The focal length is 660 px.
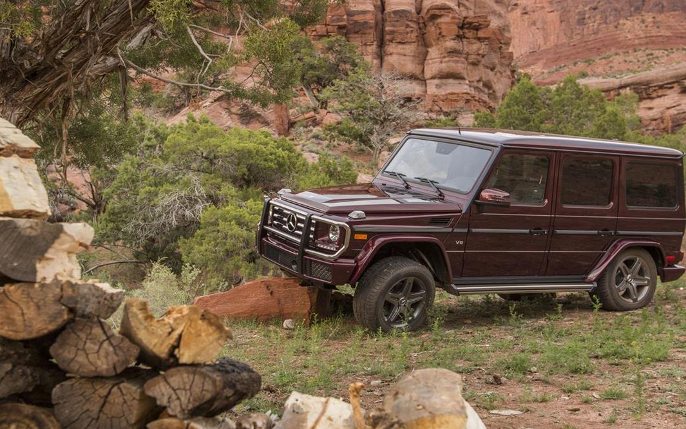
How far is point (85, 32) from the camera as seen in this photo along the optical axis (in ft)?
28.1

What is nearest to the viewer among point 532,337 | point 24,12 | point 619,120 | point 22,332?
point 22,332

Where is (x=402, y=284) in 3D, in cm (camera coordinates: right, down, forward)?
(61, 74, 692)

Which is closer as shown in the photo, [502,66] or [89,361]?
[89,361]

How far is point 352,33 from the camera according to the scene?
47.8m

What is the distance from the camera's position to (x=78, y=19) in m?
8.51

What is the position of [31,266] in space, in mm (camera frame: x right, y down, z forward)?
(-1235, 205, 2490)

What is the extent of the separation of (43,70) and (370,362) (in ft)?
19.9

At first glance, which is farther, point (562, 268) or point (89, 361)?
point (562, 268)

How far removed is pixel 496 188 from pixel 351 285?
6.22 ft

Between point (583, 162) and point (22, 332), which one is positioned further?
point (583, 162)

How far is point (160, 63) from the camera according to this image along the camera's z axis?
11.9m

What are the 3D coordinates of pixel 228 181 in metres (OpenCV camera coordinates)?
(-2.47, -0.69, 13.89)

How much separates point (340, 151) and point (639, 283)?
88.5ft

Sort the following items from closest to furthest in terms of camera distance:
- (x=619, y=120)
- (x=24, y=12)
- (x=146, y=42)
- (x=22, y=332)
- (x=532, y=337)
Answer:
1. (x=22, y=332)
2. (x=532, y=337)
3. (x=24, y=12)
4. (x=146, y=42)
5. (x=619, y=120)

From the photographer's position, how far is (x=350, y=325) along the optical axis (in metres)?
7.15

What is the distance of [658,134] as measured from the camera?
161ft

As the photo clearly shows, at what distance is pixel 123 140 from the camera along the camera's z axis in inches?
493

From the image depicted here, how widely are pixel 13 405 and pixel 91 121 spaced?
10029mm

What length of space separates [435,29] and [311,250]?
45.4 m

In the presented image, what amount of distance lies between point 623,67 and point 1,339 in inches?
3305

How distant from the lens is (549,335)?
22.8 feet

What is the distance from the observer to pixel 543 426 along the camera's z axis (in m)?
4.48
